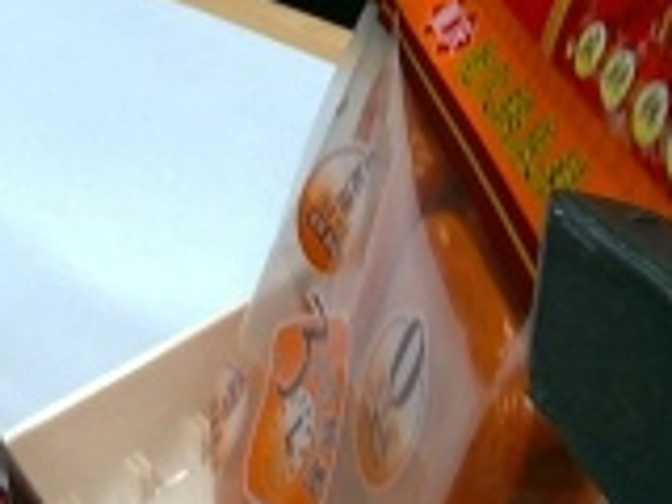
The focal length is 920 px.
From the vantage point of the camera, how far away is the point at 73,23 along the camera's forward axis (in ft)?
1.844

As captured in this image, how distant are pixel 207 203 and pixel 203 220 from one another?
0.50 inches

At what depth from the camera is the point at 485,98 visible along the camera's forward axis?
0.609 feet

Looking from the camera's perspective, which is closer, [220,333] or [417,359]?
[417,359]

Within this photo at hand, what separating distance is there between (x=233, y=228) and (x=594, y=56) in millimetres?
273

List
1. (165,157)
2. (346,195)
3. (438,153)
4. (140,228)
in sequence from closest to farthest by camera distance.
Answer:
(438,153)
(346,195)
(140,228)
(165,157)

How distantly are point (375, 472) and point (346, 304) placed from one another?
48 mm

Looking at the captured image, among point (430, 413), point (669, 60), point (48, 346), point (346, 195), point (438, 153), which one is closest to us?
point (669, 60)

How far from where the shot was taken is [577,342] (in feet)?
0.311

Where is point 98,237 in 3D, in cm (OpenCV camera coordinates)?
(-10.6, -0.6, 39.9)

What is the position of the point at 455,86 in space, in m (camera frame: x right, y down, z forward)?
(0.024, -0.035, 0.197)

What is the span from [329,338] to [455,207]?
6.0 cm

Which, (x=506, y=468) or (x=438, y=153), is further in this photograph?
(x=438, y=153)

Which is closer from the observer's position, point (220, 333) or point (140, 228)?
point (220, 333)

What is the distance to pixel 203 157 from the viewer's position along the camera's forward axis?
1.493 feet

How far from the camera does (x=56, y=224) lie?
1.323 ft

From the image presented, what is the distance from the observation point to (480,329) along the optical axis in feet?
0.511

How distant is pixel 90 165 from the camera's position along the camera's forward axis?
44.3cm

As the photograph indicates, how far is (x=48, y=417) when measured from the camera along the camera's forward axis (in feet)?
0.832

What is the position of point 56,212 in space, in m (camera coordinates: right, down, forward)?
(-0.130, -0.018, 0.411)

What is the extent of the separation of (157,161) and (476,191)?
0.983ft

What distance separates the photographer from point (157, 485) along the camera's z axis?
0.293 meters

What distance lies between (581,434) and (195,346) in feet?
0.673
